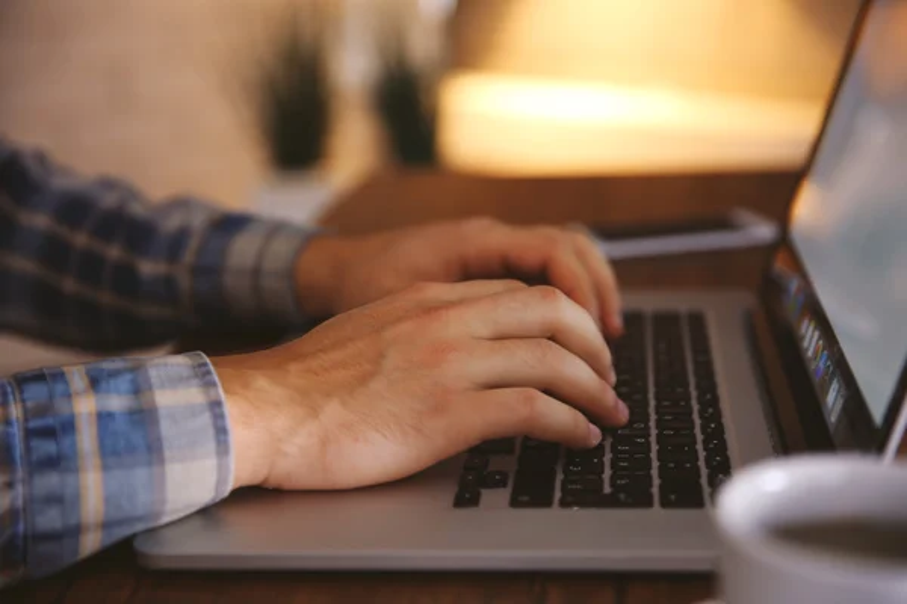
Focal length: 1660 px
Q1. how far away is the laptop keyboard from the camera in this shot
Measure in millimetres.
A1. 678

Q2. To pick up the shirt cuff at column 251, row 269, how wide is it across (millimetres)?
A2. 56

Q3. which one is more distant the shirt cuff at column 251, row 269 or the laptop hinge
A3. shirt cuff

